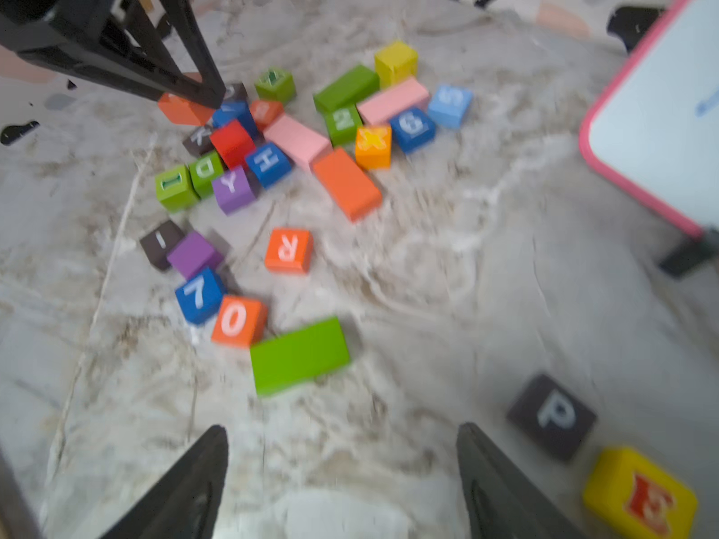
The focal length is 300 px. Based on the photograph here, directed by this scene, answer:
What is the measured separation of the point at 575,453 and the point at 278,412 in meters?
0.160

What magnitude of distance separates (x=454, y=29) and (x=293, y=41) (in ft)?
0.599

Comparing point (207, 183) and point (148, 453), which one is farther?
point (207, 183)

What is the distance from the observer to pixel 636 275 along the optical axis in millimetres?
202

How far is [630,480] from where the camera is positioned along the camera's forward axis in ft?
0.475

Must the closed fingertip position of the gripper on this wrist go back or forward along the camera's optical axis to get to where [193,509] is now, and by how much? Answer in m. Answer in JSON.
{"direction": "back", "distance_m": 0.020}

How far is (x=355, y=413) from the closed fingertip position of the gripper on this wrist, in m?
0.094

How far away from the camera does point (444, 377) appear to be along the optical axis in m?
0.187

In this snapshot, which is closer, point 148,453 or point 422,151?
point 148,453

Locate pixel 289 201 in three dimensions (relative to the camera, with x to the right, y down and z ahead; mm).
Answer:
(-61, -55, 256)

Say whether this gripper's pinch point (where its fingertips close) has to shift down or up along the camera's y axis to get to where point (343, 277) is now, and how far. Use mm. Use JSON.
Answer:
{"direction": "up", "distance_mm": 45}

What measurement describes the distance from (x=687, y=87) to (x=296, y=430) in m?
0.286

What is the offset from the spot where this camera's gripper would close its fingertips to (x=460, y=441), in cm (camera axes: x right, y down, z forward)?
(3.6, -0.1, 0.0)

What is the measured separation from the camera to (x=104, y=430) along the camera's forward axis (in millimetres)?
193

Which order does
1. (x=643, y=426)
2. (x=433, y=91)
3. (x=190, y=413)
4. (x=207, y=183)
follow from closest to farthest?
(x=643, y=426) → (x=190, y=413) → (x=207, y=183) → (x=433, y=91)

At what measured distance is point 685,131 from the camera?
18.1 centimetres

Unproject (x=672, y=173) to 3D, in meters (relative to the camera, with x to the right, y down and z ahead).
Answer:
(0.184, -0.053, 0.190)

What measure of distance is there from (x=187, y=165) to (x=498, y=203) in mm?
283

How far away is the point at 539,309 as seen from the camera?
0.652 feet

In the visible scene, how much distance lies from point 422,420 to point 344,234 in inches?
5.18

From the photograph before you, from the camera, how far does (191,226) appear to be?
0.843 ft

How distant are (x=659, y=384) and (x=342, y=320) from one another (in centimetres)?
18.1

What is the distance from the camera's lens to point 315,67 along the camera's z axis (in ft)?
1.081

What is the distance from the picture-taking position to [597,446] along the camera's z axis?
0.167 m

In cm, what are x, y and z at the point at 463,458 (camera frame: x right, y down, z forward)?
(3.1, 5.3, 9.3)

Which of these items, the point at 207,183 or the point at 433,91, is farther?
the point at 433,91

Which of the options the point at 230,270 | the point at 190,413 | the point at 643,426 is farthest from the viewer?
the point at 230,270
